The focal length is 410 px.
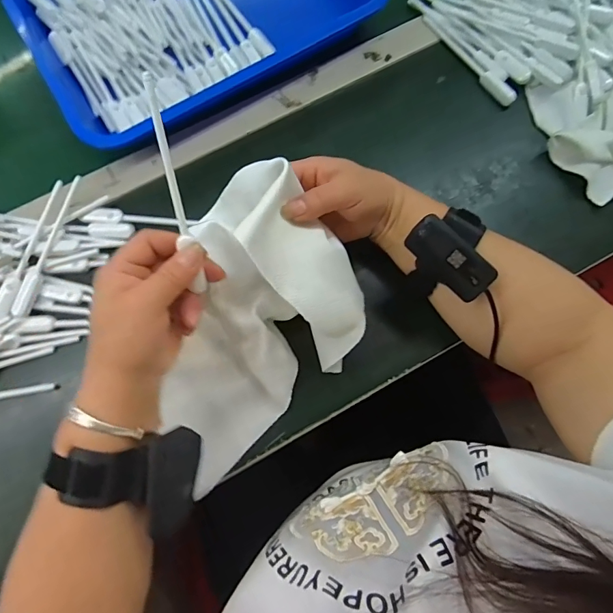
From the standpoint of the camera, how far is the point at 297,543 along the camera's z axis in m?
0.297

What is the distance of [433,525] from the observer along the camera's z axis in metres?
0.266

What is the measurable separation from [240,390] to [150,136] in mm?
280

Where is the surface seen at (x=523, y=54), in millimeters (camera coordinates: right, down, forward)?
(232, -269, 437)

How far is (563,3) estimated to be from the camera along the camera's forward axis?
43.3 centimetres

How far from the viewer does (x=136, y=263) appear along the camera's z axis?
0.930 ft

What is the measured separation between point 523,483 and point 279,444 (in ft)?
0.645

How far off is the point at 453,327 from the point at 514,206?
5.89 inches

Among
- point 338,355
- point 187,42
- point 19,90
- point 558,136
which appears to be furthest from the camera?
point 19,90

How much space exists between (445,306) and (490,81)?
265 millimetres

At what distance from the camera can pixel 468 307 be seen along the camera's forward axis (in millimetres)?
351

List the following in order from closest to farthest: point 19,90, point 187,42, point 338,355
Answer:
point 338,355, point 187,42, point 19,90

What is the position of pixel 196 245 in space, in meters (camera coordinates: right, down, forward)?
(-0.076, -0.043, 0.287)

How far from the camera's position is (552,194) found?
16.49 inches

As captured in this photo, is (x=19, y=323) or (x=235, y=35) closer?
(x=19, y=323)

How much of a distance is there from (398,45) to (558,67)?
169 millimetres

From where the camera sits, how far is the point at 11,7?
17.09 inches

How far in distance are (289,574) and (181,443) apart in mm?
111

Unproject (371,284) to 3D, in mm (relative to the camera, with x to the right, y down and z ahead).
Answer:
(62, -21, 401)

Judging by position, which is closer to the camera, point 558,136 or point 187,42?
point 558,136

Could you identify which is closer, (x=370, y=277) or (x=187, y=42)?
(x=370, y=277)

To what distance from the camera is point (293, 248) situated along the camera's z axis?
0.314 meters

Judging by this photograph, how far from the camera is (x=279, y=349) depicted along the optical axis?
0.360m
